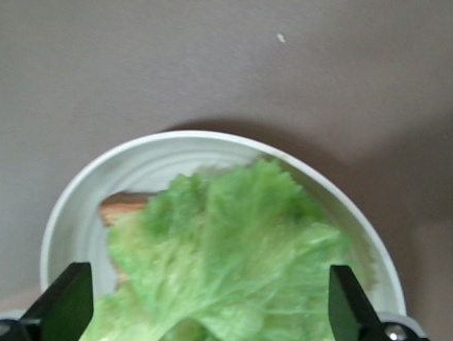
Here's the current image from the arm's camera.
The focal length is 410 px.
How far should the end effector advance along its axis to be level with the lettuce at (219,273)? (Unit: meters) approx. 0.019 m
